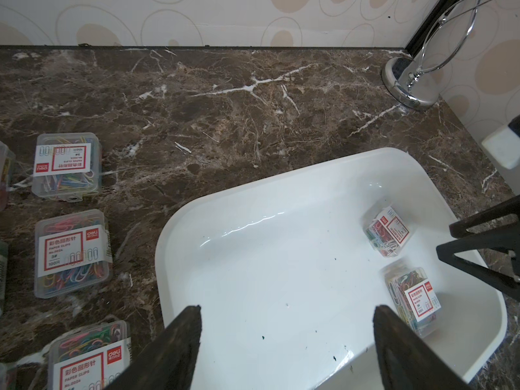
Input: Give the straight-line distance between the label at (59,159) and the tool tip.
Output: 291 millimetres
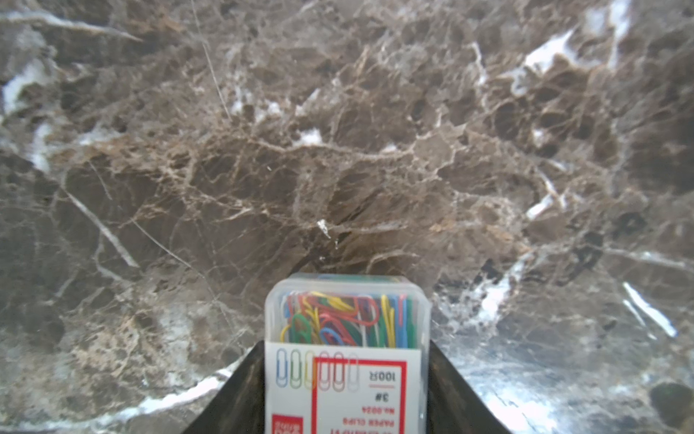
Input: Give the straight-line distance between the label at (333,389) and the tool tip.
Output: 22 millimetres
